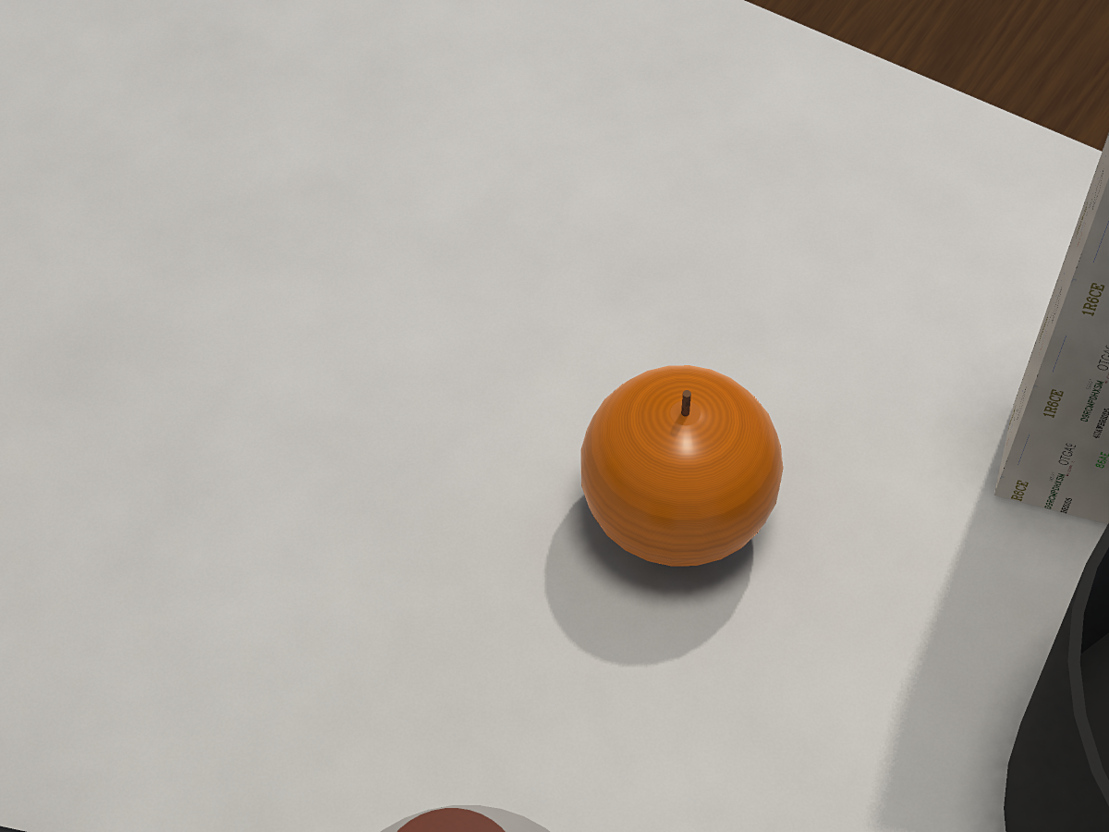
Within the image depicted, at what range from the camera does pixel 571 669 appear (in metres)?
0.546

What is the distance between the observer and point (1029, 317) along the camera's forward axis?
0.621 m

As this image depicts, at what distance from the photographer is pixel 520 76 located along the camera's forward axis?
69.2 cm

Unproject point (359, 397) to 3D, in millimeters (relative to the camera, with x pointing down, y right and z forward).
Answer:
(-7, -67, 606)

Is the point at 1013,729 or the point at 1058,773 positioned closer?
the point at 1058,773

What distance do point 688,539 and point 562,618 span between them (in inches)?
2.09

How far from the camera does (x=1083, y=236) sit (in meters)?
0.485

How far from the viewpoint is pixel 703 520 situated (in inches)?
20.73

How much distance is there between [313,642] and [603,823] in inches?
4.24

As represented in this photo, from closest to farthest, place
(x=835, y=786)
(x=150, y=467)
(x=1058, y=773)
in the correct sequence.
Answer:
(x=1058, y=773) < (x=835, y=786) < (x=150, y=467)

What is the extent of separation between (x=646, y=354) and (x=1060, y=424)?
0.146 meters

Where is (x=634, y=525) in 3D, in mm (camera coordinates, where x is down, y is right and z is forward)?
(33, 24, 532)

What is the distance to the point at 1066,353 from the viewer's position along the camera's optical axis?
512 millimetres

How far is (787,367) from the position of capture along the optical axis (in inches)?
24.03

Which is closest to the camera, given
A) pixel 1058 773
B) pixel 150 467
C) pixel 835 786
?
pixel 1058 773

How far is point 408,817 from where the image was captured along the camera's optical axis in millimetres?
414

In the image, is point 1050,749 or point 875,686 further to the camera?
point 875,686

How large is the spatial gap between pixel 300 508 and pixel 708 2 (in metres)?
0.280

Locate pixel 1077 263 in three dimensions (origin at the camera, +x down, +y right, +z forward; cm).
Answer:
(-4.2, 14.3, 48.3)

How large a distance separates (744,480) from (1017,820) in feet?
0.407

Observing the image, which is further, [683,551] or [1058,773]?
[683,551]

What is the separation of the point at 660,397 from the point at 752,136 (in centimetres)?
17.7

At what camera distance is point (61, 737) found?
0.536 m
